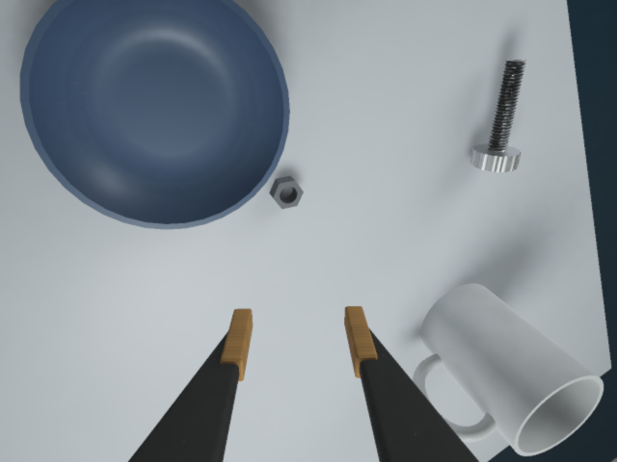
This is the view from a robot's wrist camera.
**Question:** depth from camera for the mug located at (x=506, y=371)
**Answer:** 26.5 cm

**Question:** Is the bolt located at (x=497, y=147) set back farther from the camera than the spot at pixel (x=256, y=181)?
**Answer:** Yes

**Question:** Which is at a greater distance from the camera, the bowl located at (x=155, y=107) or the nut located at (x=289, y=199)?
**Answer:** The nut

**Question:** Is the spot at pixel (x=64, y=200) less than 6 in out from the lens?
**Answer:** No

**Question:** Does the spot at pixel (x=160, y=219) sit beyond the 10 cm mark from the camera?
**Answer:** Yes

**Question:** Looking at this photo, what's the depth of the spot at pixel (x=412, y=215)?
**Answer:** 27.7 cm

